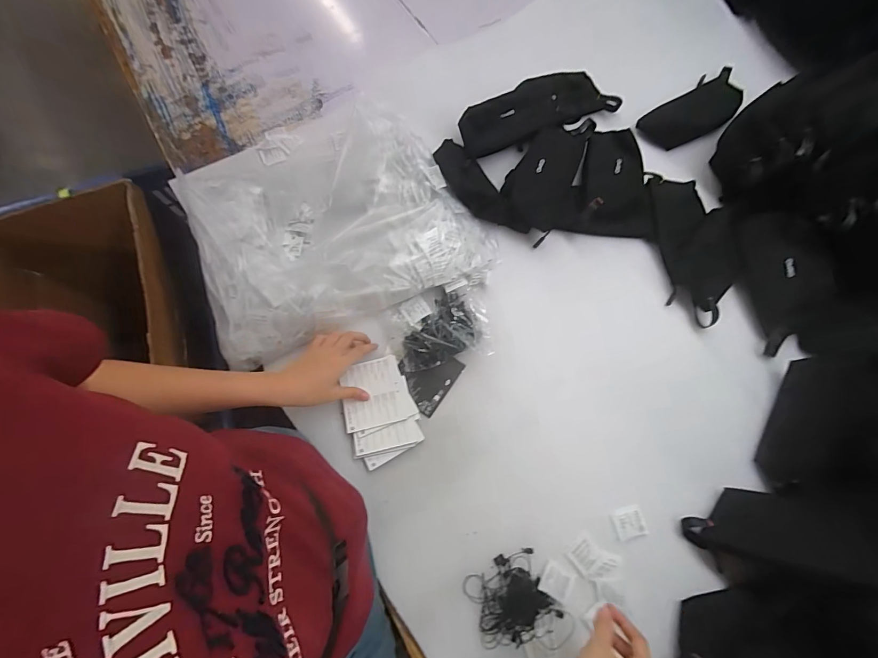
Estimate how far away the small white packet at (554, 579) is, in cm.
51.3
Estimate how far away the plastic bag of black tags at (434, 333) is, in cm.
61.8
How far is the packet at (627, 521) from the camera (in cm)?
53.6
